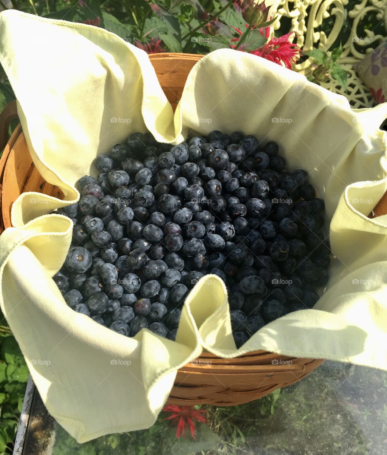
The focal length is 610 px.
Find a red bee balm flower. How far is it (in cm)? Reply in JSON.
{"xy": [275, 49], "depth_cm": 51.2}
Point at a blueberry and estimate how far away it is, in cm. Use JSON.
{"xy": [78, 259], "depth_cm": 43.4}
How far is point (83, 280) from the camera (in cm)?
43.6
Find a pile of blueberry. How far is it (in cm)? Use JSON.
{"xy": [192, 233], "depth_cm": 44.4}
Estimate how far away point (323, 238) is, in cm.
45.9
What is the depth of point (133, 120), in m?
0.486
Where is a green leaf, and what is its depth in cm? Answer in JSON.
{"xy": [167, 19], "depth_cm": 53.7}
